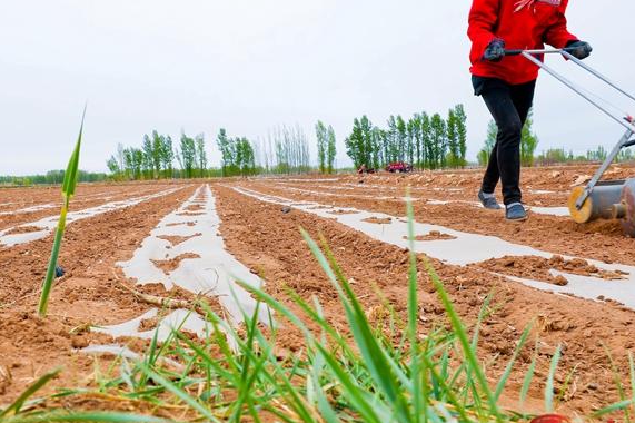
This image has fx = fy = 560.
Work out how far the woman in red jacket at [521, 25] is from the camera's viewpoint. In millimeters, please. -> 3186
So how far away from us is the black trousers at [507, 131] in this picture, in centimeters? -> 321
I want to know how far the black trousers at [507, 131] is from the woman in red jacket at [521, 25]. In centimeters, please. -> 61
